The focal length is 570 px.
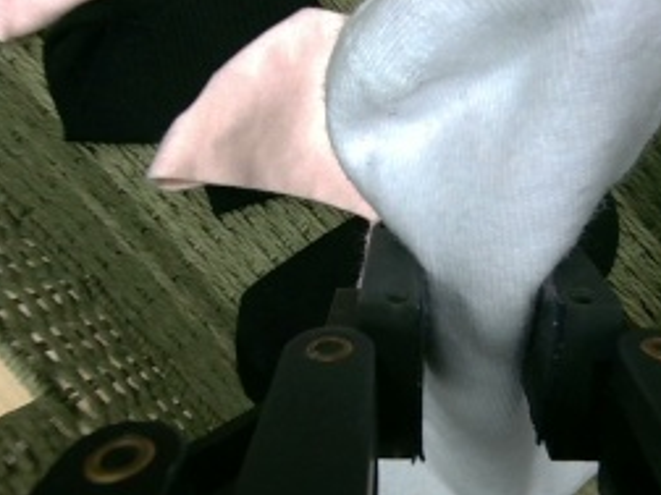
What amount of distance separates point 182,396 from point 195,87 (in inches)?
5.58

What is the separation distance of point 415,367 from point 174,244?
216mm

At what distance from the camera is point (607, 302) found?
74 mm

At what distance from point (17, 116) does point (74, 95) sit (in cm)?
3.7

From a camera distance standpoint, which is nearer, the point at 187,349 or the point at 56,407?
the point at 56,407

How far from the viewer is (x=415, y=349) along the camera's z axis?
80 mm

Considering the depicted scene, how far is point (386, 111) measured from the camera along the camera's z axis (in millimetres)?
87

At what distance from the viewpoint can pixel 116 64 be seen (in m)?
0.26

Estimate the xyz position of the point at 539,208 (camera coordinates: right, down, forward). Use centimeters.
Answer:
(3.0, -0.6, 7.9)

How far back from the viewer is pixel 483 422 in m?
0.10

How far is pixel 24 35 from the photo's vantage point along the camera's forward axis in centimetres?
27.2

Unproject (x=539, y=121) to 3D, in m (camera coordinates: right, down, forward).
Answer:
(0.029, -0.018, 0.076)

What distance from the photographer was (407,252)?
9.5 centimetres

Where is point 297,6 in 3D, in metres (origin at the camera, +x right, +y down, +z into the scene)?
(-0.013, -0.102, 0.242)

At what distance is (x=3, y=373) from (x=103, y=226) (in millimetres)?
95

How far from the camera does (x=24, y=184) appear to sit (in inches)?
11.37

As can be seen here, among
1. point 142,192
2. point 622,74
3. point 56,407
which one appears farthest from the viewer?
point 142,192

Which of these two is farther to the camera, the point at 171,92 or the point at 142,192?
the point at 142,192

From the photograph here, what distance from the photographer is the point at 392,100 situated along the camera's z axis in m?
0.09

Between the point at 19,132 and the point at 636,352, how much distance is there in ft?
0.96

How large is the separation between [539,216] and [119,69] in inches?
9.06

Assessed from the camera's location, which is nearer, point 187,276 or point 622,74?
point 622,74

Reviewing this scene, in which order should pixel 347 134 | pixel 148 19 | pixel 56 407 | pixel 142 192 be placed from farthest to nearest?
1. pixel 142 192
2. pixel 148 19
3. pixel 56 407
4. pixel 347 134
